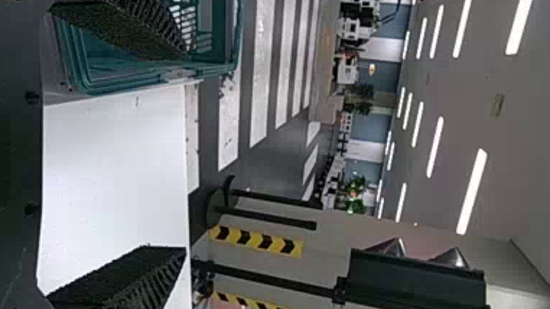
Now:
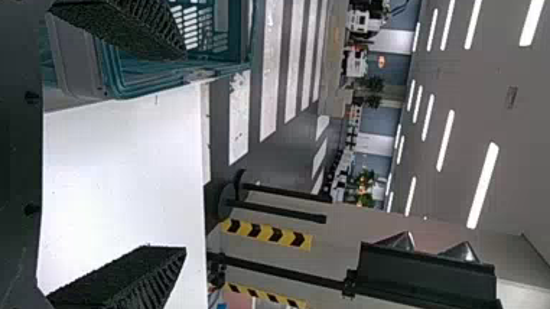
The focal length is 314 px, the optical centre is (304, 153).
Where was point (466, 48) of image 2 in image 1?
[455, 56]
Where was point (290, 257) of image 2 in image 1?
[280, 265]
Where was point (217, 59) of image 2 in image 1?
[201, 60]
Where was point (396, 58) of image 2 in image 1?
[386, 65]
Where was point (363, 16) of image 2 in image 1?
[353, 24]
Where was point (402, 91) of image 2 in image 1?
[392, 98]
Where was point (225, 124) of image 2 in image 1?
[215, 130]
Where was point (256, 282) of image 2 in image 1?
[245, 290]
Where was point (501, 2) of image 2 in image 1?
[488, 12]
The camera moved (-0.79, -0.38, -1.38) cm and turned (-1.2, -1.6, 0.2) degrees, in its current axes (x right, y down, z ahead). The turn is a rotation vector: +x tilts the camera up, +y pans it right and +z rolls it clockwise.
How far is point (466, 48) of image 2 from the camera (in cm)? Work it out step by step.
In image 1: (455, 56)
Lens distortion: small
With the camera's turn undone = (455, 56) rotated by (1.2, 1.6, -0.2) degrees = (467, 47)
Disparity in x = 467 - 466 = 1 px, too small to triangulate
Depth by eye: about 574.5 cm
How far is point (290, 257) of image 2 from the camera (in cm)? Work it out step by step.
In image 1: (280, 265)
Lens distortion: small
With the camera's turn undone = (280, 265) rotated by (1.2, 1.6, -0.2) degrees = (289, 258)
Disparity in x = 289 - 290 = -1 px, too small to triangulate
Depth by eye: about 266.9 cm
